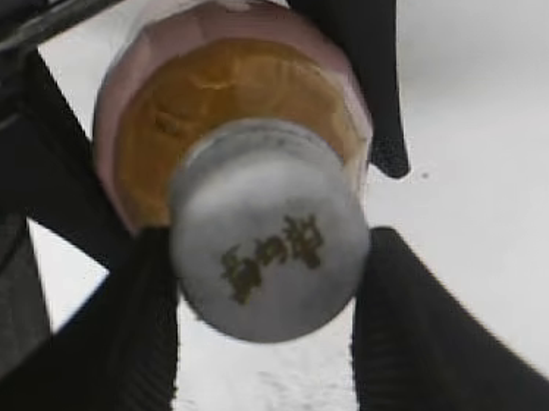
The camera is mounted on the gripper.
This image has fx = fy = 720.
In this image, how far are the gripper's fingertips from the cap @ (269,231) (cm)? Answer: 2.7 cm
